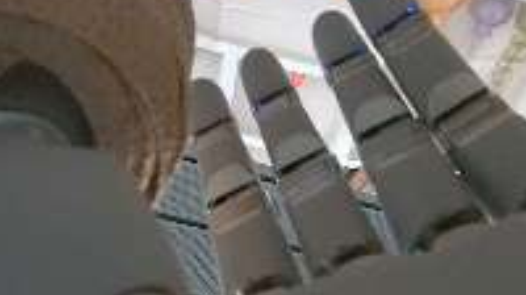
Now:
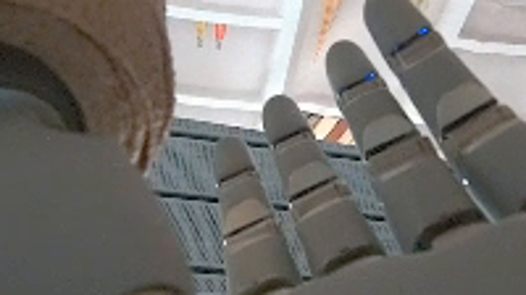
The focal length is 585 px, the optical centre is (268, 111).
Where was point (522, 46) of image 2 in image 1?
out of view
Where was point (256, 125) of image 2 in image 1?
hidden
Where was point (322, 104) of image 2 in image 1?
hidden
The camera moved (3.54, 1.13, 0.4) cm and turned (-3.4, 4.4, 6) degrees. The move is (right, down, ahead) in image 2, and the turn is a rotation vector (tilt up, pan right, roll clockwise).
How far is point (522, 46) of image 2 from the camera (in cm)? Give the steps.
In image 1: out of view, so can't triangulate
Depth ≈ 77.8 cm
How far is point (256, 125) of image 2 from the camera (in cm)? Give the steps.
In image 1: hidden, so can't triangulate
Depth ≈ 89.9 cm
